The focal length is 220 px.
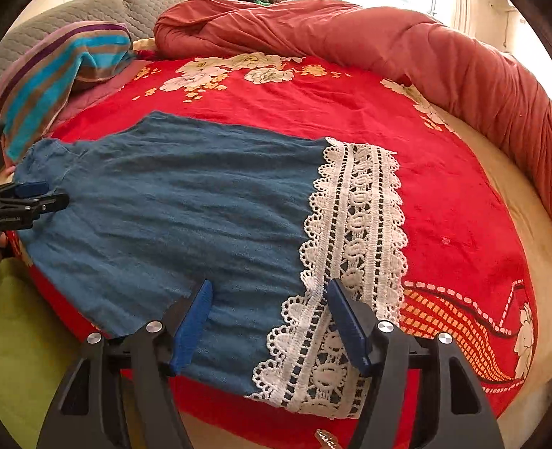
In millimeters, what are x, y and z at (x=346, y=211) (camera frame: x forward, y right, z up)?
(138, 46, 9)

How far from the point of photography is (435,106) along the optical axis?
41.1cm

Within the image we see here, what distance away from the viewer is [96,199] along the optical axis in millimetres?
150

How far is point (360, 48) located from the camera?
415mm

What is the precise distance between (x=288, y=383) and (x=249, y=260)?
2.69 inches

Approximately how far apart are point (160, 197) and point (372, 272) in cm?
15.2

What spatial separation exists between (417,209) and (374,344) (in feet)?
0.44

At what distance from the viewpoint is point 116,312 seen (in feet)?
0.33

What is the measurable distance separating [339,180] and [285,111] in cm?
17.4

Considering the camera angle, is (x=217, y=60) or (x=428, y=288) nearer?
(x=428, y=288)

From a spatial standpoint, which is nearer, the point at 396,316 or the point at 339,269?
the point at 396,316

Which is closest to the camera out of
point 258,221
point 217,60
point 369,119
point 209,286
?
point 209,286

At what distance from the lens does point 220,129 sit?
21.3cm

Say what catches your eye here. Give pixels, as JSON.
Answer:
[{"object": "lace hem", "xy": [355, 222]}]

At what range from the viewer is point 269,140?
191 mm

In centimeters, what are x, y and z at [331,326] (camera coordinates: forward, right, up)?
(9.6, 2.7, -4.9)

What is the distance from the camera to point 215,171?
0.17m

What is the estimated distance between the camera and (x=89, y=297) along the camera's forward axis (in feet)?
0.33
